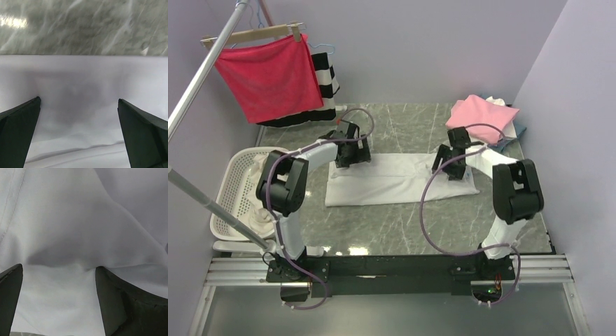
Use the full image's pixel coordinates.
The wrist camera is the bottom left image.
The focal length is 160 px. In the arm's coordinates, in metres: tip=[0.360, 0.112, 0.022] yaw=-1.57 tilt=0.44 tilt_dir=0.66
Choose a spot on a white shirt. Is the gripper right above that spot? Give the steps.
White shirt: pixel (65, 232)
Spot straight below the gripper: (58, 267)
Offset right in the image: about 0.005 m
Offset up in the image: about 0.035 m
Image right, in the arm's axes = (cos(yaw), sin(yaw)) = (cos(-1.57), sin(-1.57)) = (0.001, -1.000)
Image up, in the arm's axes = (-sin(yaw), cos(yaw)) = (1.000, 0.001)
Move = offset right * image right + offset up * image up = 0.005 * (0.001, -1.000) + 0.035 * (1.000, 0.001) = (0.035, -0.005) m
Target = tip + move = (0.360, 0.112) + (0.035, -0.005) = (0.395, 0.107) m
Distance to move = sqrt(0.035^2 + (-0.005)^2) = 0.035 m
Lined up (within 0.02 m)? 0.035 >= 0.02, so no
